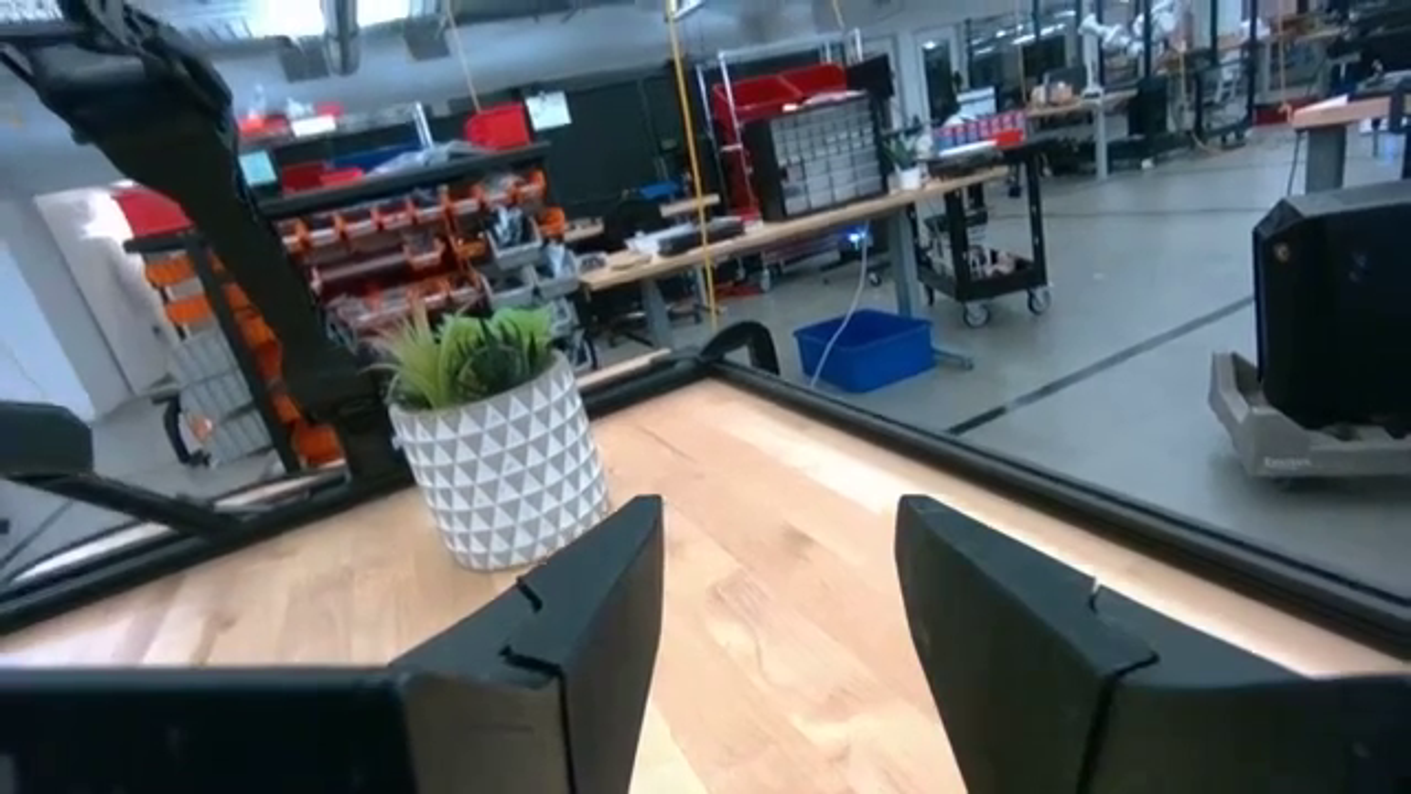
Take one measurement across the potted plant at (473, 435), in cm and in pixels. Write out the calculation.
Actual span ≈ 12.2 cm
Edge pixels: (407, 456), (580, 402)
Span in the image = √((580 − 407)² + (456 − 402)²) = 181 px
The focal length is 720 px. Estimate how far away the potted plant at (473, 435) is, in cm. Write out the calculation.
Depth = focal length × actual span ÷ span in the image = 720 × 12.2 ÷ 181 = 48.5 cm
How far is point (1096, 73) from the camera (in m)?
4.579
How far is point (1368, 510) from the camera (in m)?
1.491
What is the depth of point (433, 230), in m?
2.073
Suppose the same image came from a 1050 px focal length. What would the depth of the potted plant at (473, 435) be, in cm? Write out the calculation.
Depth = focal length × actual span ÷ span in the image = 1050 × 12.2 ÷ 181 = 70.8 cm
